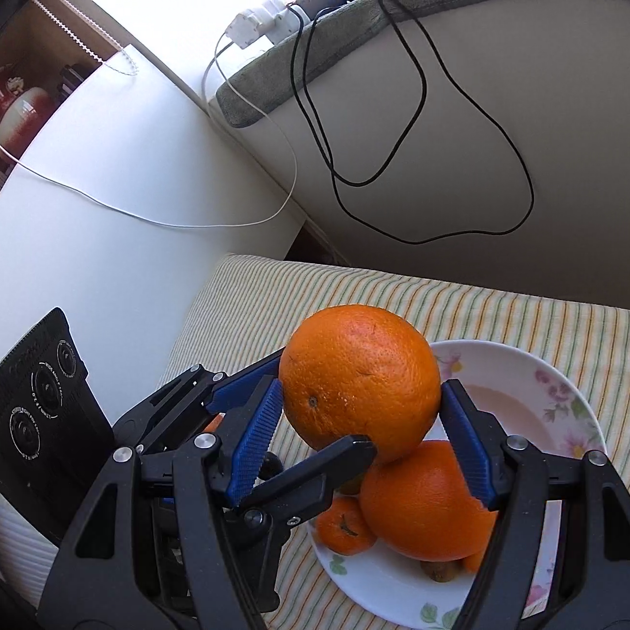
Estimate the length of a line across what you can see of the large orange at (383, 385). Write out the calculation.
Real size ~ 6.2 cm
Edge pixels: (279, 365), (440, 396)
Apparent size = sqrt((440 - 279)**2 + (396 - 365)**2) = 164 px
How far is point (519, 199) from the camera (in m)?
0.315
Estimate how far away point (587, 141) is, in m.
0.194
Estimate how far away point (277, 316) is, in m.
0.294
